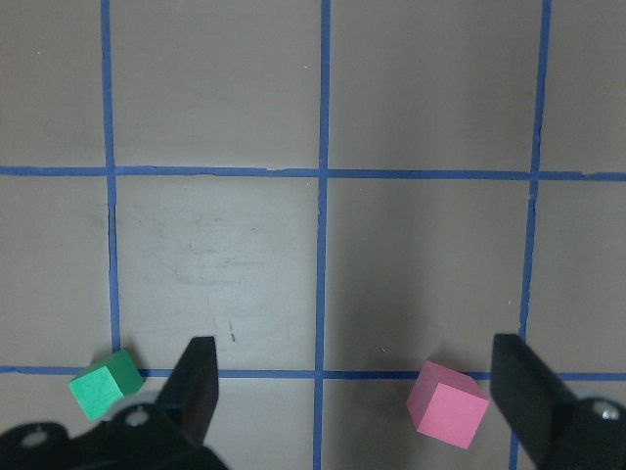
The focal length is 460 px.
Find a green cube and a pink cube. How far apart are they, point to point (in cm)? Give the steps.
Green cube: pixel (111, 379), depth ≈ 48.4 cm
Pink cube: pixel (446, 403), depth ≈ 48.0 cm
Difference across the image ≈ 35.4 cm
Depth difference = 48.4 - 48.0 = 0.4 cm
Straight-line distance = √(difference across the image² + depth difference²) = √(35.4² + 0.4²) = 35.4 cm
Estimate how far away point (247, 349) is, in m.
0.536
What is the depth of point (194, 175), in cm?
51.1
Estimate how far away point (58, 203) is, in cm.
51.3
